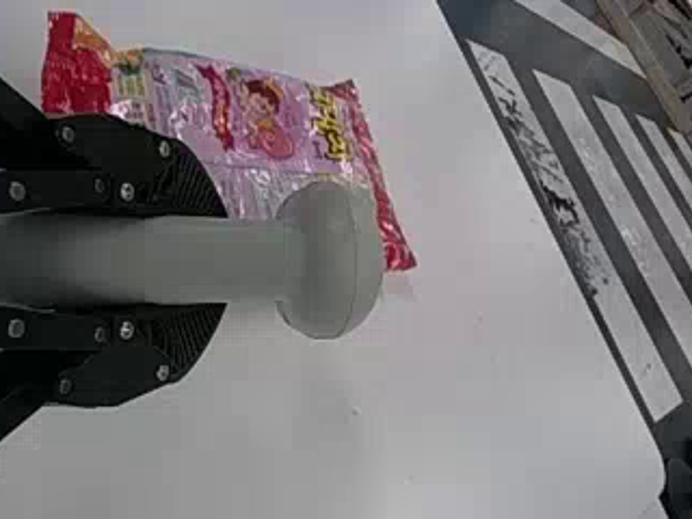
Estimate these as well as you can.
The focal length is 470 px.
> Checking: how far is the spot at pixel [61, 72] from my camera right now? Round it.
Estimated at 26 cm.
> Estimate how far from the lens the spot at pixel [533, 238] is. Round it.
55 cm, roughly.
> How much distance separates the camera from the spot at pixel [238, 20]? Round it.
Somewhere near 42 cm.
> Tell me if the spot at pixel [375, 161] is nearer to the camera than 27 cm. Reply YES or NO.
NO
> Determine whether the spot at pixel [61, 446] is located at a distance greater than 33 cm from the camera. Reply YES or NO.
NO
